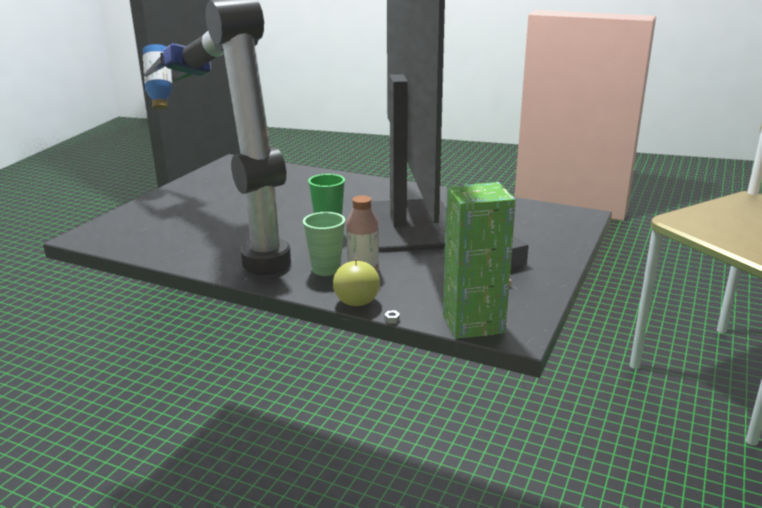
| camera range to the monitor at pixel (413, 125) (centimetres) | 121 |
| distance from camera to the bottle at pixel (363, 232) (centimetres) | 116 |
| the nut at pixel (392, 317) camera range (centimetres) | 106 |
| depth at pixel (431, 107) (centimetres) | 103 |
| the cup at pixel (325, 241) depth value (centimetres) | 117 |
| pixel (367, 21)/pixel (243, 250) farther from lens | pixel (367, 21) |
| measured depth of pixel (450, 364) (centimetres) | 213 |
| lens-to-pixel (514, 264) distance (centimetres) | 122 |
